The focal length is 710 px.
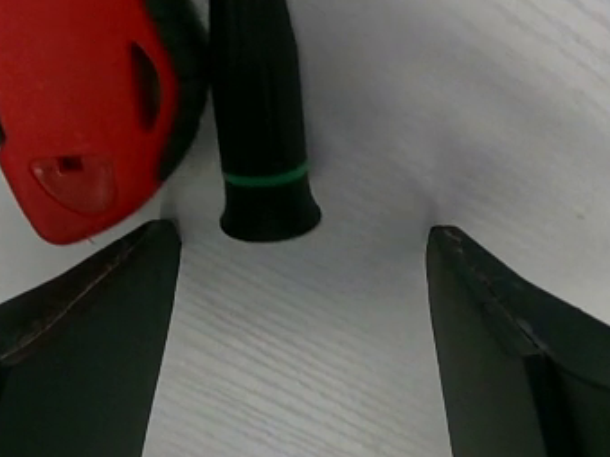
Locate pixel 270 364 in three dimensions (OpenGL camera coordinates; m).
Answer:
(-0.008, -0.032, -0.170)

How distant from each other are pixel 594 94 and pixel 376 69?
4.5 cm

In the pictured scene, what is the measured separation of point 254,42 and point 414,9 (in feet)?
0.11

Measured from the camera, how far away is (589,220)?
0.501ft

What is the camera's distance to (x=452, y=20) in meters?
0.13

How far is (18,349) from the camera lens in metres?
0.08

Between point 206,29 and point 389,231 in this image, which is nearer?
point 206,29

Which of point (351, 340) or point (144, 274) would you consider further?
point (351, 340)

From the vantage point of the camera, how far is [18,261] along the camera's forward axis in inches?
6.04

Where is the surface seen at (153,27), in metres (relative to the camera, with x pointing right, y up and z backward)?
(-0.024, 0.032, -0.110)

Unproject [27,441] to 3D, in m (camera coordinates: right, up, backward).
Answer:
(-0.031, -0.024, -0.082)

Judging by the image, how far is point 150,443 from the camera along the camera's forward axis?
181mm

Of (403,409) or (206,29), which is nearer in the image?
(206,29)

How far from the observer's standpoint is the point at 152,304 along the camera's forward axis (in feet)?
0.45

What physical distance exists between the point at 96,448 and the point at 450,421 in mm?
61

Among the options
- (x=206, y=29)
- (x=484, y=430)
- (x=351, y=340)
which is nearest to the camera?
(x=484, y=430)

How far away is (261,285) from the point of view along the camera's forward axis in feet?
0.52

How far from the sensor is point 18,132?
117 millimetres

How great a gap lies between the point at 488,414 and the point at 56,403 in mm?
57

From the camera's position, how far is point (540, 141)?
0.470ft

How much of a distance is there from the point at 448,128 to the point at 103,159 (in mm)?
68

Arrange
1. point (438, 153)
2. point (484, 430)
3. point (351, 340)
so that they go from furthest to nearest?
point (351, 340), point (438, 153), point (484, 430)

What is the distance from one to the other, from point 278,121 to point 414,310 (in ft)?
0.20
